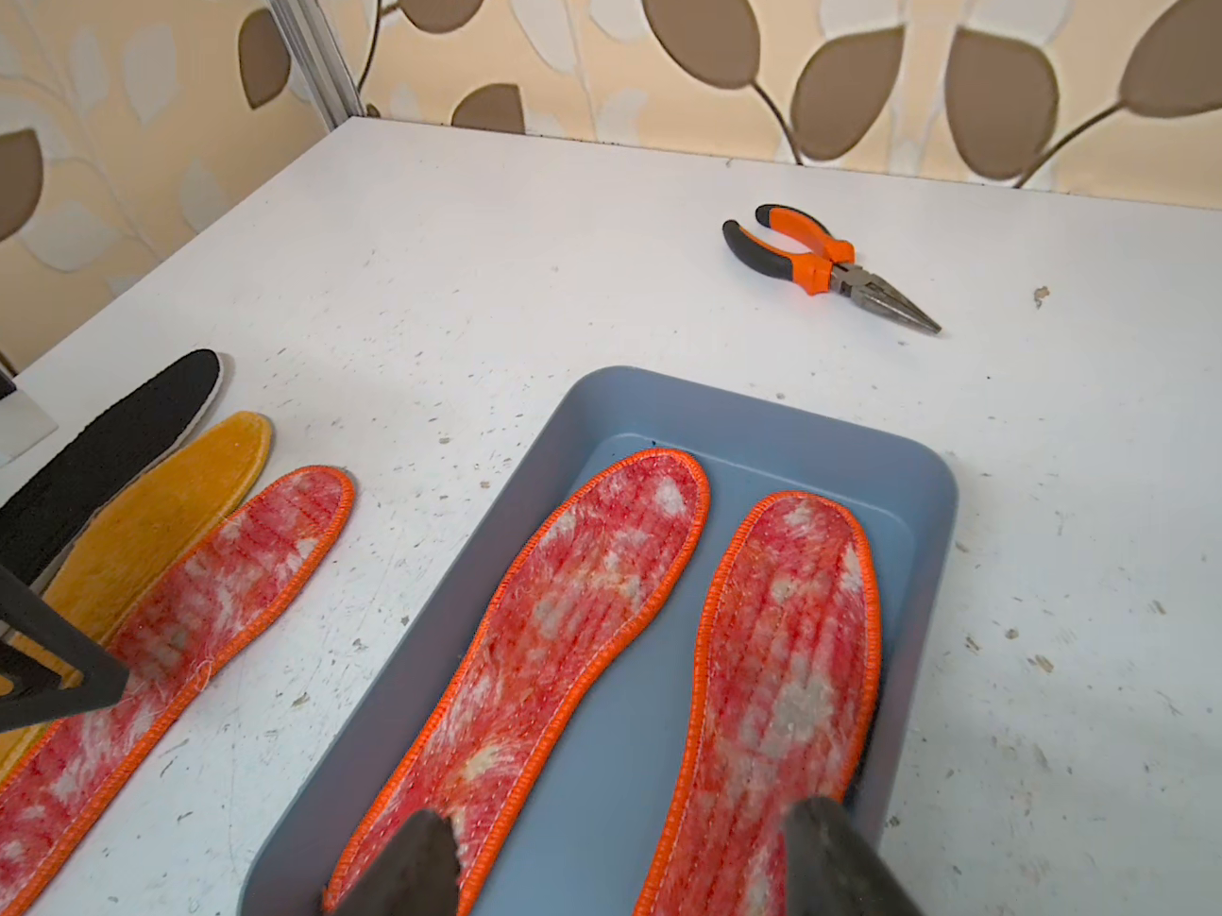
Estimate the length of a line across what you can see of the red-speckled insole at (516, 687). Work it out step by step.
Actual span ≈ 5.5 cm
Edge pixels: (465, 655), (568, 719)
Span in the image = √((568 - 465)² + (719 - 655)²) = 121 px
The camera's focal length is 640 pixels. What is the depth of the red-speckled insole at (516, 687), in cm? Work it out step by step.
Distance from the camera = focal length · actual span / span in the image = 640 · 5.5 / 121 = 29.1 cm
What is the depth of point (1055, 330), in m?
0.364
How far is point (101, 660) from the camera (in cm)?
26.2
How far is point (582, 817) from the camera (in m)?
0.245
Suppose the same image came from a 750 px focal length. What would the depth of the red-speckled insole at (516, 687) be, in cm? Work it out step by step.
Distance from the camera = focal length · actual span / span in the image = 750 · 5.5 / 121 = 34.1 cm
